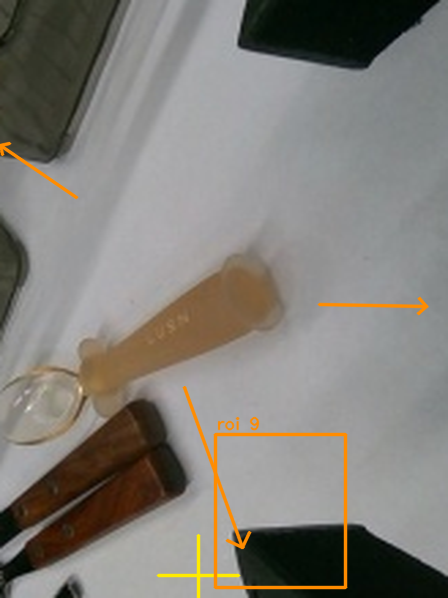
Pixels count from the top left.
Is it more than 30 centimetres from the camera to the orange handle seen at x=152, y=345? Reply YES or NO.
NO
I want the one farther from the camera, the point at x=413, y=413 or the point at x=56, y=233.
point at x=56, y=233
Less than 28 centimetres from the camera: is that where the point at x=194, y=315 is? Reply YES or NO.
YES
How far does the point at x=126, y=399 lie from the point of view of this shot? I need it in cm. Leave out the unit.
20.0
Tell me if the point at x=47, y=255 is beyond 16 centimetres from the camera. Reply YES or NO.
YES
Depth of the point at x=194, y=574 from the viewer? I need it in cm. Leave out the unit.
18.4
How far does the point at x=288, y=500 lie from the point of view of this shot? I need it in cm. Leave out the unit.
15.9
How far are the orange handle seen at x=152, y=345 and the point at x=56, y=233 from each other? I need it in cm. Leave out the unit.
7.4
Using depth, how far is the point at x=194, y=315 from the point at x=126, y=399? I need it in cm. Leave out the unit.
5.9
